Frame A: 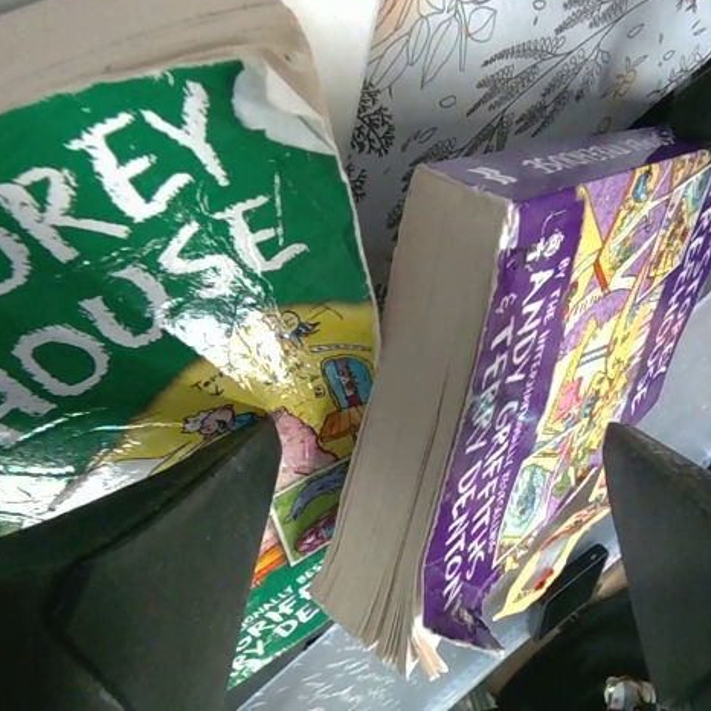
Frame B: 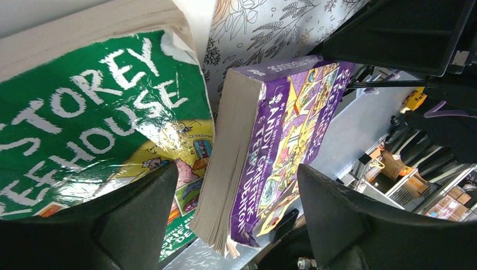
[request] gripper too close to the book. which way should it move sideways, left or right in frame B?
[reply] right
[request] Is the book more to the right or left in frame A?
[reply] left
